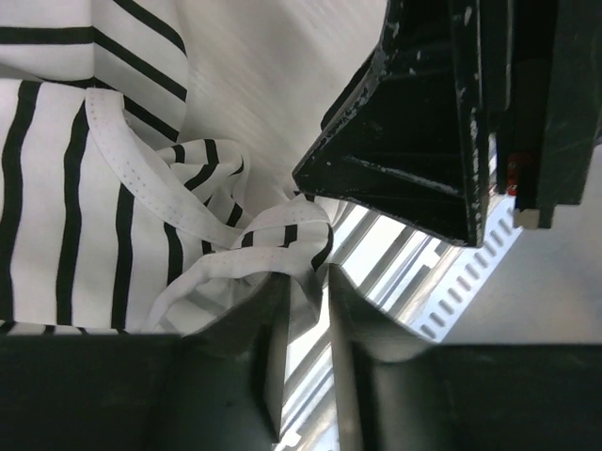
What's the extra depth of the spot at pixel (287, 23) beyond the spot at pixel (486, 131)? 10.6 centimeters
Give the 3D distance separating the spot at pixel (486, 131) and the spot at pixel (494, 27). 2.6 centimeters
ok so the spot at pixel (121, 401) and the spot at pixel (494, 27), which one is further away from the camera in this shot the spot at pixel (494, 27)
